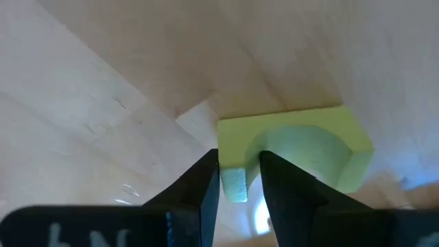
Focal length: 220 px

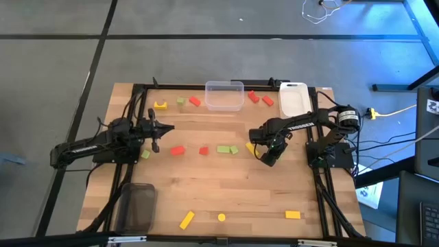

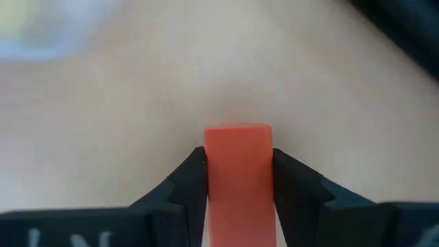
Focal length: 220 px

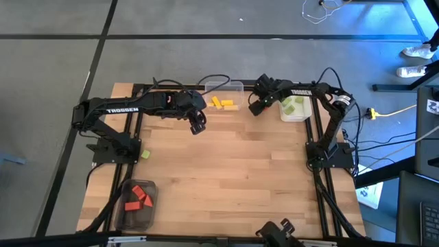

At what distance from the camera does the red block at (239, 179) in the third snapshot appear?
The camera is 9.3 cm from the red block at (239, 179) in the third snapshot.
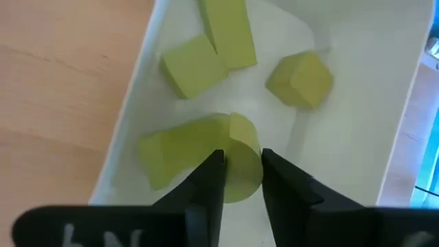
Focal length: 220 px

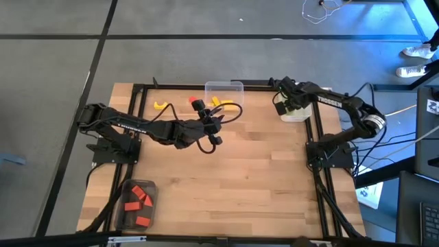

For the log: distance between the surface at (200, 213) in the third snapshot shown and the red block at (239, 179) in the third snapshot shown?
They're about 2.3 cm apart.
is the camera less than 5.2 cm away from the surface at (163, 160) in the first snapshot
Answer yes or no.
no
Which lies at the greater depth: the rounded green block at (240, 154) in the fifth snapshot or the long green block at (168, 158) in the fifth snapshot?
The more distant is the long green block.
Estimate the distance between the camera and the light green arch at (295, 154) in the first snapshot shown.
Roughly 10.9 cm.
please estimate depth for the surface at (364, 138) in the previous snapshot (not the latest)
The depth is 14.8 cm.
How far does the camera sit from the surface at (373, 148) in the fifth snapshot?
I'd estimate 14.3 cm.
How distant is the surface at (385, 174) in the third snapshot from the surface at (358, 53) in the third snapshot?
roughly 6.9 cm
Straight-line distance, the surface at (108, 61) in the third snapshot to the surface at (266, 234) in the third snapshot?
11.5 cm or so.
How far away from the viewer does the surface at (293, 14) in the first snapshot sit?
Estimated at 7.9 cm.
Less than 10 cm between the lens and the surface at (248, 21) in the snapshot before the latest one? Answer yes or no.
no
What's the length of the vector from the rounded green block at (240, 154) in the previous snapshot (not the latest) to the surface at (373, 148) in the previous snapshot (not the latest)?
roughly 10.5 cm
